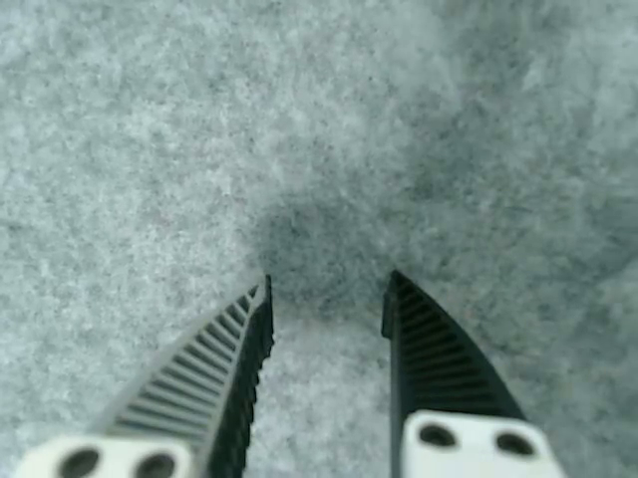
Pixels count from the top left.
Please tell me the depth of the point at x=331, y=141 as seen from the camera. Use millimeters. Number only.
115
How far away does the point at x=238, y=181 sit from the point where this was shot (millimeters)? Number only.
119
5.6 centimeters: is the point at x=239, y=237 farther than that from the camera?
yes
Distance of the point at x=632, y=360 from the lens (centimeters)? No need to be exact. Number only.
12
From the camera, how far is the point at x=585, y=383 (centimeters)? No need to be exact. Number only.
12
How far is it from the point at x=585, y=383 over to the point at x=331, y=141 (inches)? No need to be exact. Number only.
4
